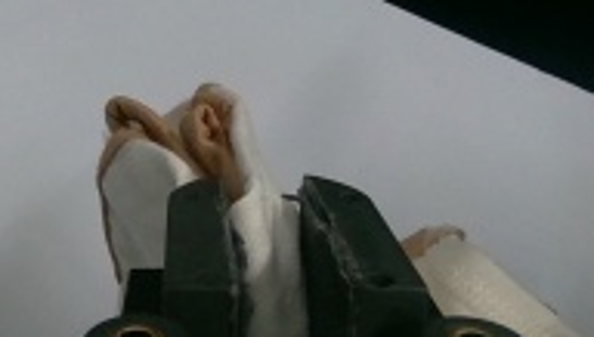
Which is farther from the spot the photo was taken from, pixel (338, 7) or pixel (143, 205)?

Pixel (338, 7) is the farther one.

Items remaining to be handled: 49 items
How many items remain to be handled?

There are 49 items remaining to be handled.

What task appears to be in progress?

Gripping or handling a piece of cloth

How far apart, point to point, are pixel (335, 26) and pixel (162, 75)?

13.8 cm or so.

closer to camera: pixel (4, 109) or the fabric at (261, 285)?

The fabric at (261, 285) is closest.

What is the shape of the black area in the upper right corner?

Roughly triangular

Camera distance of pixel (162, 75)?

34.6 cm from the camera.

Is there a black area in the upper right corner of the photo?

Yes, the upper right corner of the photo is black.

